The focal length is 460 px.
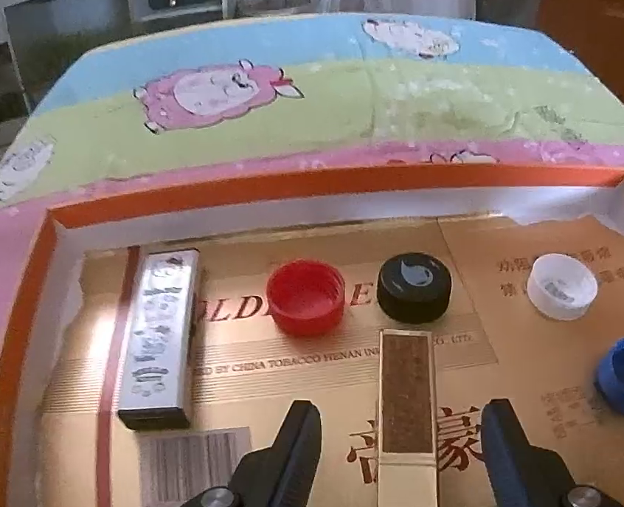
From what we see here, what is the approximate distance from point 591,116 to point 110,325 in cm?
36.7

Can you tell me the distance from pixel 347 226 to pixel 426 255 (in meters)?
0.044

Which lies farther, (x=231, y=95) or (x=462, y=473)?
(x=231, y=95)

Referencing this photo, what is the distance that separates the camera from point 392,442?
0.122 meters

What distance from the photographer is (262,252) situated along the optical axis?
0.203 m

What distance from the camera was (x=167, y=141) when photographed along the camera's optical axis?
27.9 cm

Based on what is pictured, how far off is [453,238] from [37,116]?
355 mm

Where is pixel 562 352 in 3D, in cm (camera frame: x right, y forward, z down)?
(9.8, 15.7, 3.9)

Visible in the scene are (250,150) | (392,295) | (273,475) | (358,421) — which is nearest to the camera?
(273,475)

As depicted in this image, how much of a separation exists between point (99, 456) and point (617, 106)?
451 millimetres

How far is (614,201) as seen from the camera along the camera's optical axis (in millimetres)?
205

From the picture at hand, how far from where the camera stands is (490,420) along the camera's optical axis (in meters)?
0.101

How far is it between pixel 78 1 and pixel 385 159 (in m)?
1.810

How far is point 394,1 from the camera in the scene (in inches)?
48.71

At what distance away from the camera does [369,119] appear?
0.284m

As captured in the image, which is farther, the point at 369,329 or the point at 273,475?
the point at 369,329

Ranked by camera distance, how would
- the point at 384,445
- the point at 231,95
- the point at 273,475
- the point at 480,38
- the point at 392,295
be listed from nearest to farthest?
the point at 273,475 → the point at 384,445 → the point at 392,295 → the point at 231,95 → the point at 480,38

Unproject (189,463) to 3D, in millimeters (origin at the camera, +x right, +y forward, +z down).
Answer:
(-44, 137, 68)

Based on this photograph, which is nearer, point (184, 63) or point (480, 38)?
point (184, 63)

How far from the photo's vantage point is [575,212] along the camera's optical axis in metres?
0.211

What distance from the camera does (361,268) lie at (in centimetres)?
19.5

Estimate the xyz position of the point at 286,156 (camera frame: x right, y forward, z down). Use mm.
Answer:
(-16, 260, -56)

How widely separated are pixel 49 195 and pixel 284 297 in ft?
0.595
